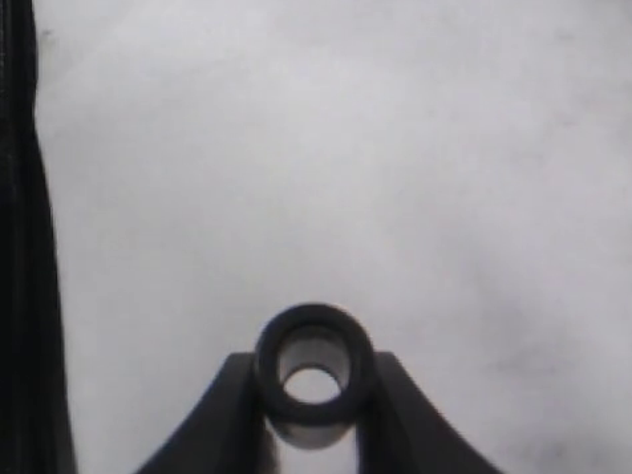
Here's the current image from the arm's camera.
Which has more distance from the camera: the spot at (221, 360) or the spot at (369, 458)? The spot at (221, 360).
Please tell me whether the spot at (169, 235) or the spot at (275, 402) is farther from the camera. The spot at (169, 235).
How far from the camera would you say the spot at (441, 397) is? Roughly 177 millimeters.
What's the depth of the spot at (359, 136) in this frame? Roughly 230 millimeters.
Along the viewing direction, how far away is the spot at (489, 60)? Roughly 232 millimeters.
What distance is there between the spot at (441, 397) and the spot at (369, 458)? Roughly 76 millimeters.
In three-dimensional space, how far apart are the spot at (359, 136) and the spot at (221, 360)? Roughly 91 millimeters.
